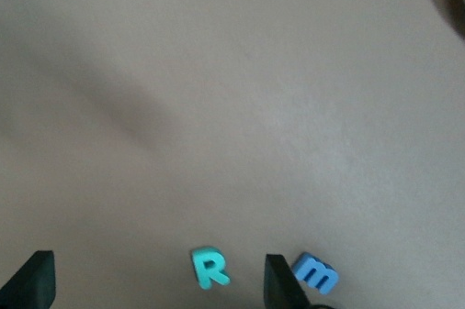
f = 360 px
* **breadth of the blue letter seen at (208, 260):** 0.026 m
